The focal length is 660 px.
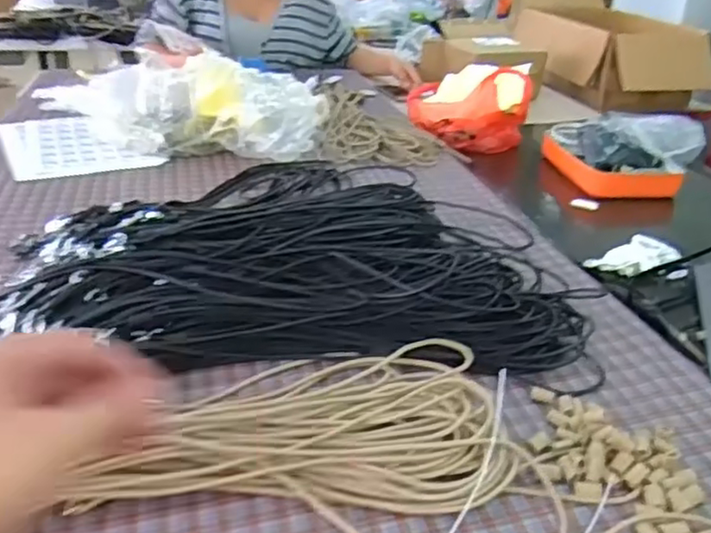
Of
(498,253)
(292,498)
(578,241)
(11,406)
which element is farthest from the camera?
(578,241)

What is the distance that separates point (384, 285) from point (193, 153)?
622 mm

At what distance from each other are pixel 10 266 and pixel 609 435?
27.16 inches

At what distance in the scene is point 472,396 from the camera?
0.56 meters

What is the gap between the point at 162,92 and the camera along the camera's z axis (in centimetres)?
115.5

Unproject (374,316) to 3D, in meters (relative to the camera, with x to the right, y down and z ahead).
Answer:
(0.020, 0.051, 0.660)

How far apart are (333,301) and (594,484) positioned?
30.3 cm

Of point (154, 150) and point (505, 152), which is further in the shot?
point (505, 152)

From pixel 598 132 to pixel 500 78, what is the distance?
239 mm

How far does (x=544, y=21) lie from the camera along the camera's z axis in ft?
6.29

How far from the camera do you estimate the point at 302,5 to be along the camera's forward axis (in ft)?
6.03

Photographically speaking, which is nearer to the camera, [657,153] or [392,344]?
[392,344]

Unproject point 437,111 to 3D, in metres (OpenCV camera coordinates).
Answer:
(0.172, -0.326, 1.371)

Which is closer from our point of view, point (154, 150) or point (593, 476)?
point (593, 476)

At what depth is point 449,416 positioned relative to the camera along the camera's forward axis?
0.54 metres

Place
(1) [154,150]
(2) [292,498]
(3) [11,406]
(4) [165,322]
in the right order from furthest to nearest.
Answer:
(1) [154,150], (4) [165,322], (2) [292,498], (3) [11,406]

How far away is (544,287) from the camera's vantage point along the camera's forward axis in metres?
0.79

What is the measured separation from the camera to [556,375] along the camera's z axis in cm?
63.4

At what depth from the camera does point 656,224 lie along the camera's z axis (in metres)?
1.23

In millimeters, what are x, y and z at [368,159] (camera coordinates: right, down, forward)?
(23, -194, 1195)

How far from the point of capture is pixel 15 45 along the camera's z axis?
2338 millimetres

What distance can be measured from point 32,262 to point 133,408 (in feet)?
1.75

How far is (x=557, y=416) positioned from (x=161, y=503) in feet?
1.09
